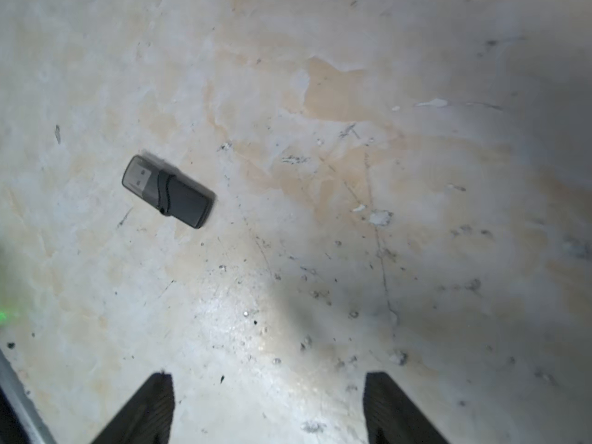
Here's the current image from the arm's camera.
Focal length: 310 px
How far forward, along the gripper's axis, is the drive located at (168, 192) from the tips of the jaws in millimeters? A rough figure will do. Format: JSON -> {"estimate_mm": 92}
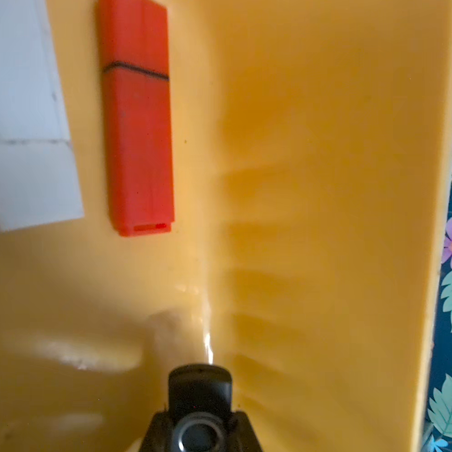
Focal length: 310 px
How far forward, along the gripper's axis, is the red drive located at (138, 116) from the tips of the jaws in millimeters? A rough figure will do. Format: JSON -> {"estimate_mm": 24}
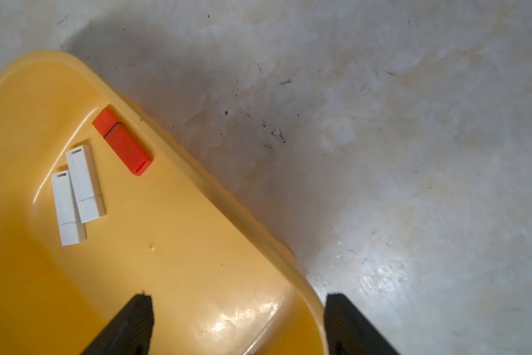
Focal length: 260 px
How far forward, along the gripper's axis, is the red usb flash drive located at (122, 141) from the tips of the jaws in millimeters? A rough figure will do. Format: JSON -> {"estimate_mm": 120}
